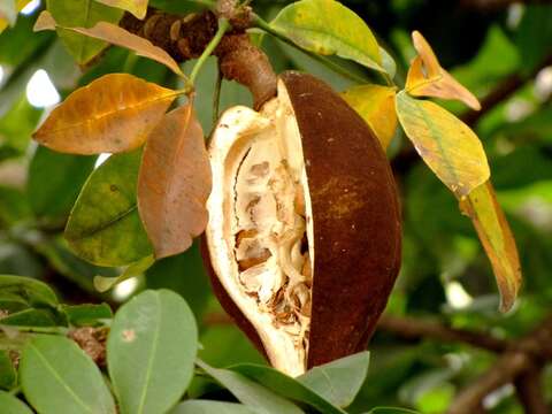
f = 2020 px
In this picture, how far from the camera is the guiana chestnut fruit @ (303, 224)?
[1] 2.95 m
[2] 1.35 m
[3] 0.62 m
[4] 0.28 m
2
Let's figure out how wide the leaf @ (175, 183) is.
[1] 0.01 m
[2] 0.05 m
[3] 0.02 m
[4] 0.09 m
2
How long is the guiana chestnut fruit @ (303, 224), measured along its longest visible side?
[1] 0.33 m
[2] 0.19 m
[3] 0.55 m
2
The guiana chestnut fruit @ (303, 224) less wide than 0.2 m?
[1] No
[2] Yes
2
